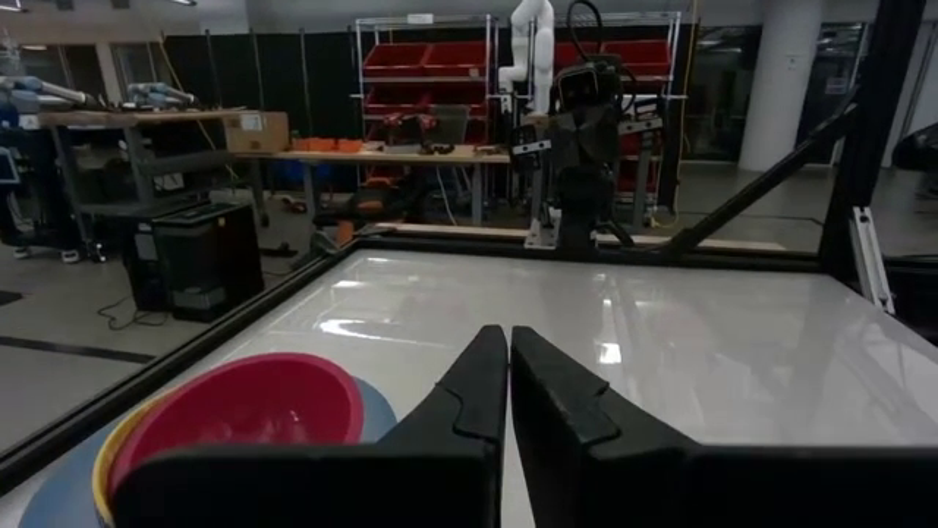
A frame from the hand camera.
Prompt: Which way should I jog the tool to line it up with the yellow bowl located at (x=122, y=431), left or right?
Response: left

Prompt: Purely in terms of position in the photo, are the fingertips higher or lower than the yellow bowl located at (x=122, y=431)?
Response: Higher

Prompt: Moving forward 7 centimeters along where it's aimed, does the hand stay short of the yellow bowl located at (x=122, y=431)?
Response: Yes

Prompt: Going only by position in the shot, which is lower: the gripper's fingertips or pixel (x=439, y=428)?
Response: Pixel (x=439, y=428)

